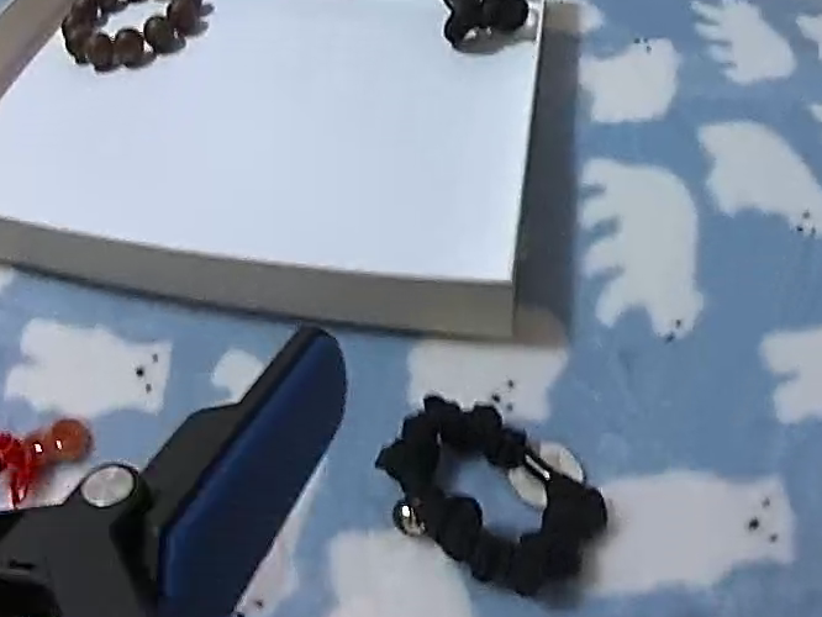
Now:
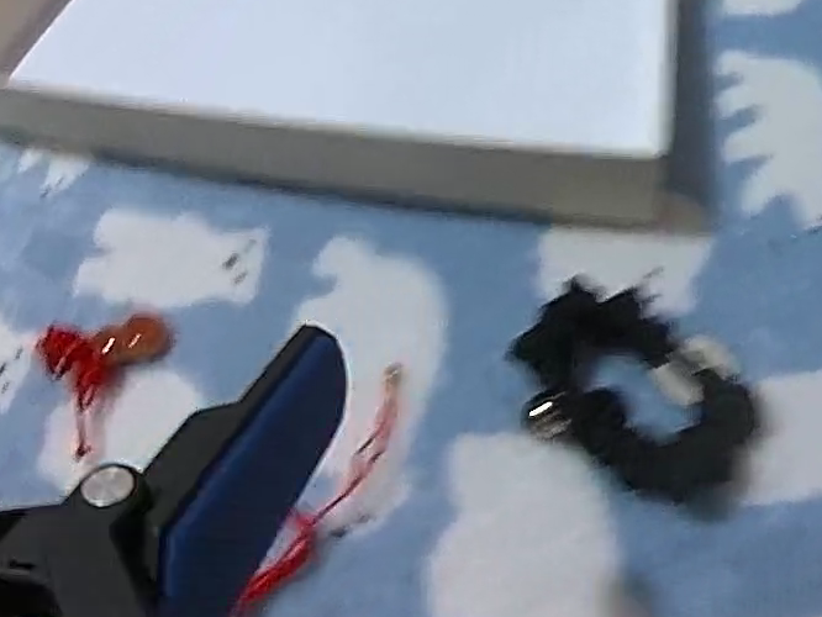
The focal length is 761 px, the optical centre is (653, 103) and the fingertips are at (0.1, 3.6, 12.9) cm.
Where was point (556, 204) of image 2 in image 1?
[422, 320]
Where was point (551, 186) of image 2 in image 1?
[416, 305]
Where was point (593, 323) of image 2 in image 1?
[455, 433]
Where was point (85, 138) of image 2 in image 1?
[8, 253]
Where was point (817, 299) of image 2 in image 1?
[665, 405]
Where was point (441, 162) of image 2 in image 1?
[319, 281]
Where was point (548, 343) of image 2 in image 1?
[411, 454]
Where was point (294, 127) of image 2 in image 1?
[190, 248]
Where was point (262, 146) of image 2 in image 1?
[163, 264]
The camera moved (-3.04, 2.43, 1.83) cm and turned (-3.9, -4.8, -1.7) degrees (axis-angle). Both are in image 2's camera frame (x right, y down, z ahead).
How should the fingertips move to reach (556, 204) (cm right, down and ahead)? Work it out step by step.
Match in image 1: (422, 320)
Lens distortion: too large to triangulate
Depth by eye ≈ 24.6 cm
Right of the camera = (x - centre x) · depth / focal length = (556 - 653) · 24.6 / 761 = -3.1 cm
Down from the camera = (y - centre y) · depth / focal length = (204 - 103) · 24.6 / 761 = 3.3 cm
From the fingertips = (right, down, depth) - fingertips = (-3.1, 3.3, 24.6) - (0.1, 3.6, 12.9) = (-3.2, -0.3, 11.7) cm
Would closing now pinch that exact spot? no
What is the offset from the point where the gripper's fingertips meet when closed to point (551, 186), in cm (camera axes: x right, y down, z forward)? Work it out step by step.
Match in image 1: (416, 305)
Lens distortion: too large to triangulate
Depth by eye ≈ 23.9 cm
Right of the camera = (x - centre x) · depth / focal length = (551 - 653) · 23.9 / 761 = -3.2 cm
Down from the camera = (y - centre y) · depth / focal length = (186 - 103) · 23.9 / 761 = 2.6 cm
From the fingertips = (right, down, depth) - fingertips = (-3.2, 2.6, 23.9) - (0.1, 3.6, 12.9) = (-3.3, -1.0, 11.0) cm
Would closing now pinch that exact spot? no
